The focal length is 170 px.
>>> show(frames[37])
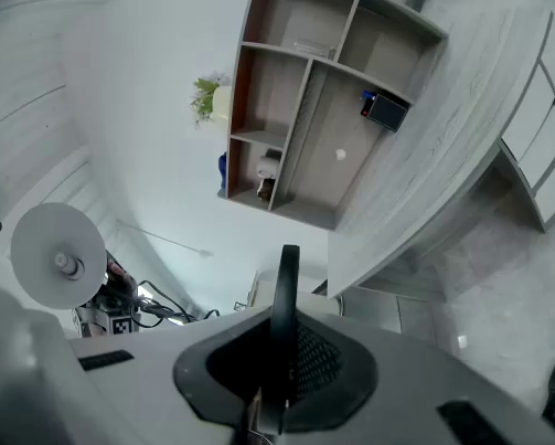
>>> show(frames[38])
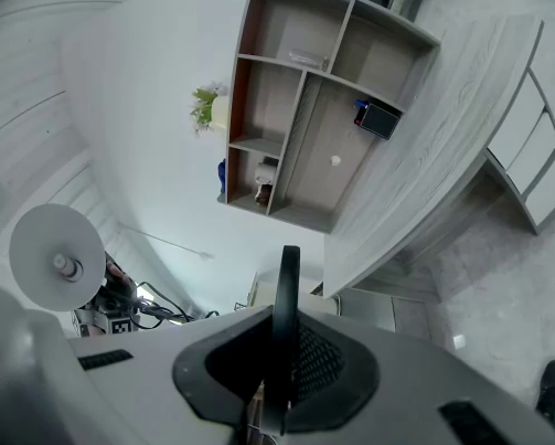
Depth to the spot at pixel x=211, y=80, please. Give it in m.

About 0.537 m

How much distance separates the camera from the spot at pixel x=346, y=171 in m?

About 0.706 m

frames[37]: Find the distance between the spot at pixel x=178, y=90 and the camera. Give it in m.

About 0.609 m

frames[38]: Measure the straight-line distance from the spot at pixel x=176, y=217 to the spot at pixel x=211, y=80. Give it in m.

About 1.132 m

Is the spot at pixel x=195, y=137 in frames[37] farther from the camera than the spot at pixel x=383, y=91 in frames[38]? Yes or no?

Yes

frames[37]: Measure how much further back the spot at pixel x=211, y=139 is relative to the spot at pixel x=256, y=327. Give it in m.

About 0.686 m

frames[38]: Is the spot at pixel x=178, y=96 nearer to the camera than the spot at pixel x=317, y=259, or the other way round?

The spot at pixel x=178, y=96

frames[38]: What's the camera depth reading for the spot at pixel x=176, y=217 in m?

About 1.329 m

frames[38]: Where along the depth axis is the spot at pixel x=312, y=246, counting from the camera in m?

About 1.238 m

